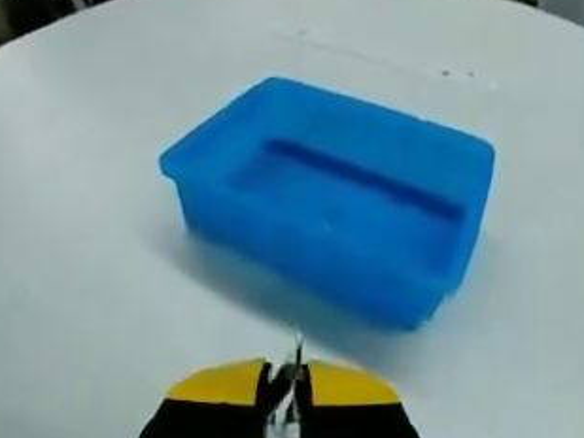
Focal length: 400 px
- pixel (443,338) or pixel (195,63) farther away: Pixel (195,63)
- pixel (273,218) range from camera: 0.188 m
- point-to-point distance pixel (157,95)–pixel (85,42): 0.251 m
